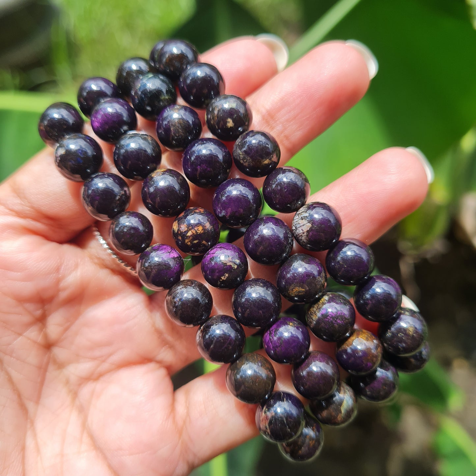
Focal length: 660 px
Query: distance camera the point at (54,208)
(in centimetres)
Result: 14.4
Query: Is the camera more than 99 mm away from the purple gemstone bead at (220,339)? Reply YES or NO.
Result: YES
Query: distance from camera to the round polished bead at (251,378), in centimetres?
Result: 13.2
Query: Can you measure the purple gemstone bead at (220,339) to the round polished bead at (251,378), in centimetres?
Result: 1.0
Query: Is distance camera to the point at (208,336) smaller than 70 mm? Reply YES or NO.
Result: NO
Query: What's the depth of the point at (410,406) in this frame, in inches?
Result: 7.6
